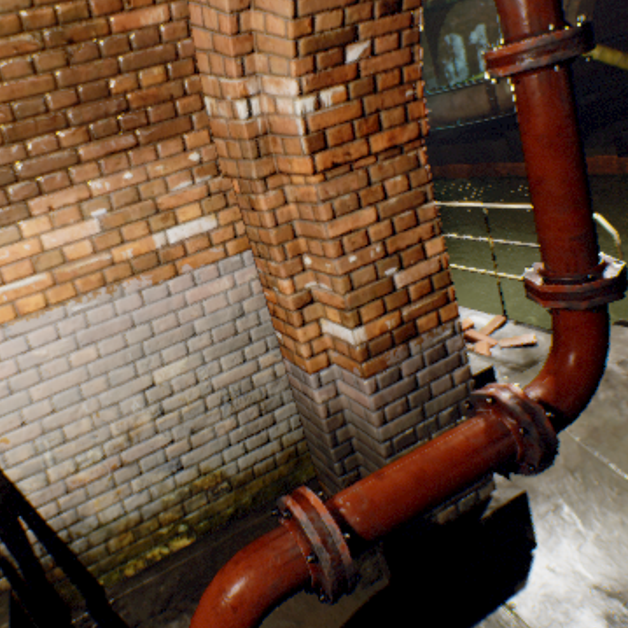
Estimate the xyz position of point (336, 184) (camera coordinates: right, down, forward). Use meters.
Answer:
(0.10, -0.63, 2.66)

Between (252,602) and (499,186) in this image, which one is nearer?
(252,602)

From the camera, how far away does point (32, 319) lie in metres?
2.71

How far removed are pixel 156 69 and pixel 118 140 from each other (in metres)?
0.41

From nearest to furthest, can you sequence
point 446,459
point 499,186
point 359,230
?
point 446,459, point 359,230, point 499,186

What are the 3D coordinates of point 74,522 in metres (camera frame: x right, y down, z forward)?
(-1.33, 1.14, 3.08)

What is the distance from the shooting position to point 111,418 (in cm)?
306

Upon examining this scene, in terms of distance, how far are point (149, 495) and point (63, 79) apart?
7.64 ft

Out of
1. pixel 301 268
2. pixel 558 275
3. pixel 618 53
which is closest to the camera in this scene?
pixel 558 275

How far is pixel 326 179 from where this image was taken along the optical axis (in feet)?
8.62

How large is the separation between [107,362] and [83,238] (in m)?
0.70

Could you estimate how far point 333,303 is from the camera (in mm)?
2931

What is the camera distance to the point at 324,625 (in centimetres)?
334

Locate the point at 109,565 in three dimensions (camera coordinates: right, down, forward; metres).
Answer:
(-1.18, 1.42, 3.25)

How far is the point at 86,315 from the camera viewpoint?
9.36ft

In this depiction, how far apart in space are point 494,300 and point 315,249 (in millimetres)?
17394

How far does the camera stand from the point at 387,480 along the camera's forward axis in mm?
2333

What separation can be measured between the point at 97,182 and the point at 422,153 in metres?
1.67

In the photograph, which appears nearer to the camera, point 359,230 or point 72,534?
point 359,230

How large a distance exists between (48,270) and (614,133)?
51.5 feet

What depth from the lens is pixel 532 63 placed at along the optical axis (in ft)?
7.14

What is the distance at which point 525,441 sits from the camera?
251 centimetres
